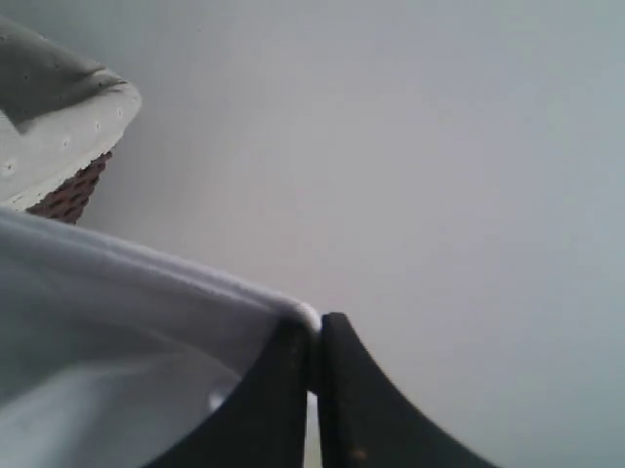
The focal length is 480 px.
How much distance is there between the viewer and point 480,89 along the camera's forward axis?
52.3 cm

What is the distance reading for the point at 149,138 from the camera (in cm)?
55.6

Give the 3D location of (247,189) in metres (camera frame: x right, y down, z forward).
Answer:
(-0.076, -0.030, 0.572)

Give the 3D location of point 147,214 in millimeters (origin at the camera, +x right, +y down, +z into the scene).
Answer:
(-199, -1, 590)

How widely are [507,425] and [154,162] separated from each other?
0.569 metres

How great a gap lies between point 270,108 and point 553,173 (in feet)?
1.065

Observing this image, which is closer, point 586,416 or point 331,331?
point 331,331

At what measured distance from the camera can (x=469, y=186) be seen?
1.827 feet

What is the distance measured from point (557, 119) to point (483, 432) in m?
0.419

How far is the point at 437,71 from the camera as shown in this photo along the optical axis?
0.521m

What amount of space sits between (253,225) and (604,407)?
1.681ft

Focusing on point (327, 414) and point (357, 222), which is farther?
point (357, 222)

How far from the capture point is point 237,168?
564mm

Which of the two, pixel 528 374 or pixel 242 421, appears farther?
pixel 528 374

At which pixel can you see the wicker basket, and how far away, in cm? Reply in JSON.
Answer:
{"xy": [69, 196], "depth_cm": 39.9}

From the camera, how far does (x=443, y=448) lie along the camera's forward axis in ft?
0.214

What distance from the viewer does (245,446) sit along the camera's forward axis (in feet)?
0.213

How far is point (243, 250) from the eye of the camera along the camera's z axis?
59.8 cm
